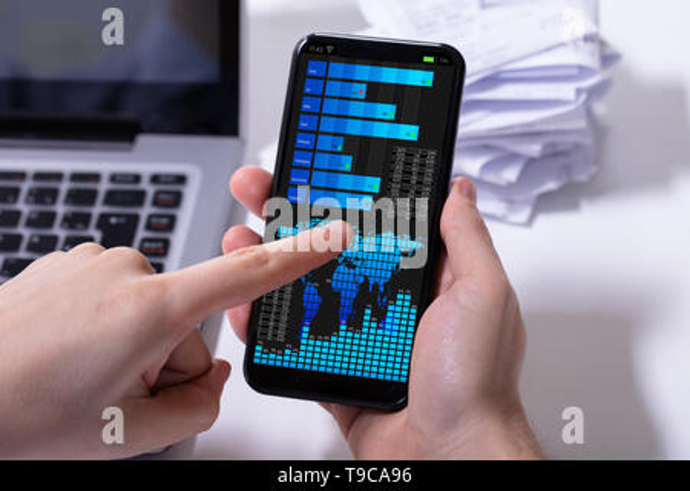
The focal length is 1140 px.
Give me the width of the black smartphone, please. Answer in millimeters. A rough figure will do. 68 millimetres.
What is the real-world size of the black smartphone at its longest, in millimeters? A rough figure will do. 146 millimetres.
